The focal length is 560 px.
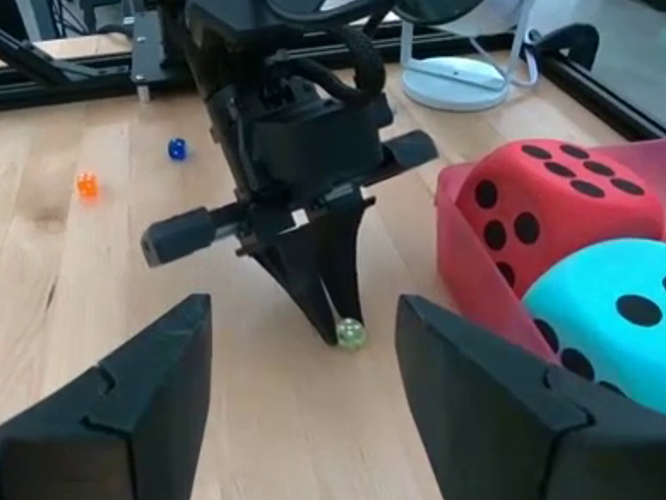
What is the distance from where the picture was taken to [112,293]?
1.159 ft

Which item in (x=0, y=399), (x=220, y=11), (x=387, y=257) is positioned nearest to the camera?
(x=220, y=11)

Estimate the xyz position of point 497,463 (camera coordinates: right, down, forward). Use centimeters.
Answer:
(2.1, 2.7, 7.6)

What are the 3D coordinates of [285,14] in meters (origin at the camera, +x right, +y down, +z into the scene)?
(-0.021, -0.102, 0.235)

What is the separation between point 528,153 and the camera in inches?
12.54

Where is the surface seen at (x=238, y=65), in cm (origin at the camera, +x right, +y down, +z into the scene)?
(-4.9, -9.5, 27.8)

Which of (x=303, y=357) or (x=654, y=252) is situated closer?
(x=654, y=252)

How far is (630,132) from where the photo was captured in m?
0.50

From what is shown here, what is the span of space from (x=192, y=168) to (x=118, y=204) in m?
0.07

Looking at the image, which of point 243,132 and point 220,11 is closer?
point 220,11

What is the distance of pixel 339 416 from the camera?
11.74 inches

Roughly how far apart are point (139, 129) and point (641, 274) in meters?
0.42

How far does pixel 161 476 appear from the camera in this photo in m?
0.07

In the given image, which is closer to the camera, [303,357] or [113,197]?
[303,357]

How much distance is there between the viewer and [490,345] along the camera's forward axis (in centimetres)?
8.6

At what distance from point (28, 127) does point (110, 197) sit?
163mm

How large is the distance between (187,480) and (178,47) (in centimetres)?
54.3

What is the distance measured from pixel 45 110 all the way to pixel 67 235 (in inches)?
8.53

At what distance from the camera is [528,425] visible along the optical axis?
6.8cm

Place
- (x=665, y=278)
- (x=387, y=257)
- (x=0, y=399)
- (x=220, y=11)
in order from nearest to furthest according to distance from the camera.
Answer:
(x=220, y=11) < (x=665, y=278) < (x=0, y=399) < (x=387, y=257)

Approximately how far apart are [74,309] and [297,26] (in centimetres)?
22.8

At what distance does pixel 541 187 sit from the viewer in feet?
0.99

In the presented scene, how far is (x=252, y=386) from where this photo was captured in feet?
1.01
